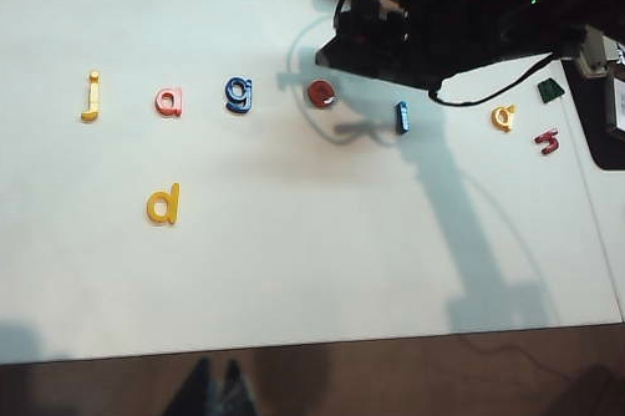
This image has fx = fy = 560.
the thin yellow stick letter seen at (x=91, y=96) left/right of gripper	left
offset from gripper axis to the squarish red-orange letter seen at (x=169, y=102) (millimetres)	79 to the left, then 109 down
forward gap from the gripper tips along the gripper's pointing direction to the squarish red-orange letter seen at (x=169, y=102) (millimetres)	363
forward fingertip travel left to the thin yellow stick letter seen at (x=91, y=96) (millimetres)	344
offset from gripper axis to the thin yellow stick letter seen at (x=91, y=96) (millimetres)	135 to the left, then 96 down
